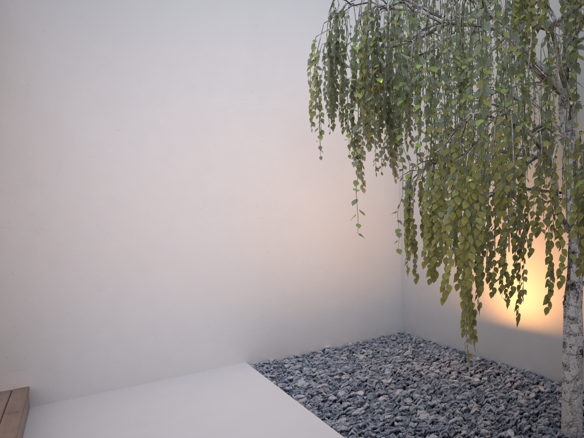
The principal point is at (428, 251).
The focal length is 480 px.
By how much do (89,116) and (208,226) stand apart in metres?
1.01

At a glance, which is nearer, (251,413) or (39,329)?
(251,413)

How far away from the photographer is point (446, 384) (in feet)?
10.5

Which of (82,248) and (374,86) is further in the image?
(82,248)

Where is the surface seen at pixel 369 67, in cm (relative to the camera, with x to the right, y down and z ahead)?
(-24, -71, 184)

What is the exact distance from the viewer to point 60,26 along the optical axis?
2986 mm

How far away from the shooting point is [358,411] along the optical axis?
2768mm

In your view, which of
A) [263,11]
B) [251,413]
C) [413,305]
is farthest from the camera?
[413,305]

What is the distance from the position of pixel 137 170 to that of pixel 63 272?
793 mm

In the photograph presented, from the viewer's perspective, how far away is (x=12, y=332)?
2922 millimetres

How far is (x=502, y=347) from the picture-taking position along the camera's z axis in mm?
3556

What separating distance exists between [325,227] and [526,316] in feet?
6.14

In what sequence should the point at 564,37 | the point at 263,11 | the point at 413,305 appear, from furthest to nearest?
1. the point at 413,305
2. the point at 263,11
3. the point at 564,37

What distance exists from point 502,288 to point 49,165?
9.99ft

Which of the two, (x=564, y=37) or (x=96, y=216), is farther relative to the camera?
(x=96, y=216)

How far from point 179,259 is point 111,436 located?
4.28 feet

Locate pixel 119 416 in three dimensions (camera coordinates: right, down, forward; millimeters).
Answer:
(-1779, 962, 2802)

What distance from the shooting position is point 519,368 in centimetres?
343

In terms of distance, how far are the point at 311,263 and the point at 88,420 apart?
1824 mm

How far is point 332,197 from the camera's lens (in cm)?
413

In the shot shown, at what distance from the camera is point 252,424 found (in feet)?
8.58

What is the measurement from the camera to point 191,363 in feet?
11.6

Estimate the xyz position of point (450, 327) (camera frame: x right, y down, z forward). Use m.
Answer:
(0.21, 0.64, 4.04)
